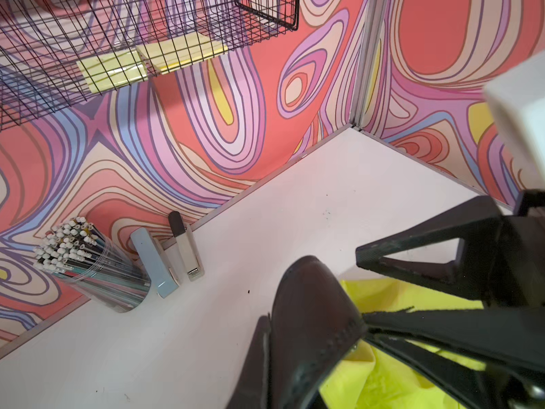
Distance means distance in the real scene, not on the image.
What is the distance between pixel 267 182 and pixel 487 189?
0.58 m

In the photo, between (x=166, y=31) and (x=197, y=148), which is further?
(x=197, y=148)

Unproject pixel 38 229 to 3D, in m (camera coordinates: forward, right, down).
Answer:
(0.393, -0.401, 0.039)

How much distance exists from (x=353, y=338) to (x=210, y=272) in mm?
478

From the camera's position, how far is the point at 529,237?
0.341 feet

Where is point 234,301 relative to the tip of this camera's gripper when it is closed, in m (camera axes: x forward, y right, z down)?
(0.362, -0.076, 0.132)

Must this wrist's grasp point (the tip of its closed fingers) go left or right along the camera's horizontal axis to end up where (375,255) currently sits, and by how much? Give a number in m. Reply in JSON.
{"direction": "right", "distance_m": 0.066}

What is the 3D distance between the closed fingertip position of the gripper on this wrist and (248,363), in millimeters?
28

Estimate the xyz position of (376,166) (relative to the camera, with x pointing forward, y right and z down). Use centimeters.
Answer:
(65.3, 29.9, -10.3)

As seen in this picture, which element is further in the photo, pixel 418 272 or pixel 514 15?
pixel 514 15

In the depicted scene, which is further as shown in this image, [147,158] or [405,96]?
[405,96]

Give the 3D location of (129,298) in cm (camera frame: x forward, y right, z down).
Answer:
(43.8, -27.2, 16.8)

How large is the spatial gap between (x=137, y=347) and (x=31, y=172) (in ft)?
1.06

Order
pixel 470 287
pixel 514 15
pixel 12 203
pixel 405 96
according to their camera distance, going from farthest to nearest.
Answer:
pixel 405 96 → pixel 514 15 → pixel 12 203 → pixel 470 287

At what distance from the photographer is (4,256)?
38.1 cm

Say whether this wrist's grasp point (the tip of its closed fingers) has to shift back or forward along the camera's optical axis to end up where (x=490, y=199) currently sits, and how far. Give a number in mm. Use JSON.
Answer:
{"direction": "forward", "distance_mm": 31}

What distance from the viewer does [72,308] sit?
0.48m

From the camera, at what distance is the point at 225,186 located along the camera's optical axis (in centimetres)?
61.3

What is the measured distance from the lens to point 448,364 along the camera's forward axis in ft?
0.37

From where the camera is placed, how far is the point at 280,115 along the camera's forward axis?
608 mm

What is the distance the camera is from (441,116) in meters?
0.59

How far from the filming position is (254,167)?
0.65 m

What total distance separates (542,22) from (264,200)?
61.5cm

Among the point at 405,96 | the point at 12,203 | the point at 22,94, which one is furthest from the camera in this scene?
the point at 405,96

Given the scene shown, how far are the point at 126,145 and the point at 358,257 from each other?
1.446 ft

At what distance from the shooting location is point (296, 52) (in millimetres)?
536

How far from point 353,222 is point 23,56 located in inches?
24.10
